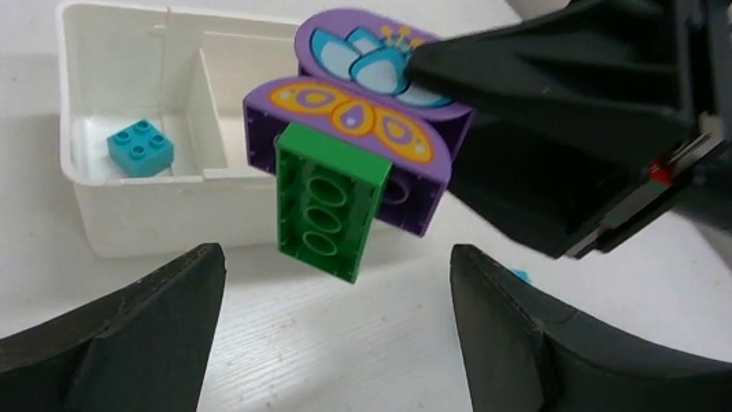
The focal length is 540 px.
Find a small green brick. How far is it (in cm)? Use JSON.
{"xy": [329, 181], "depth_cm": 15.2}
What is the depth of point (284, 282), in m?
0.37
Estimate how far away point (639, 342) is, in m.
0.08
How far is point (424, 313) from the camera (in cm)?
40.4
